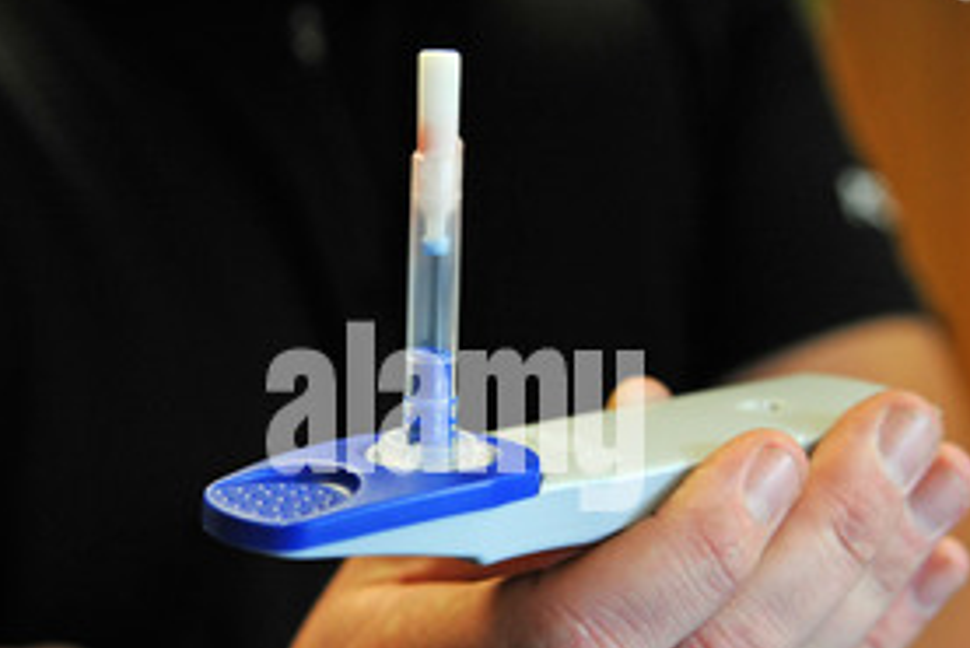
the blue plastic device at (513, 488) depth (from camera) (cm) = 48.8
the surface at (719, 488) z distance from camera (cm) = 50.1
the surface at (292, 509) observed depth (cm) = 47.3
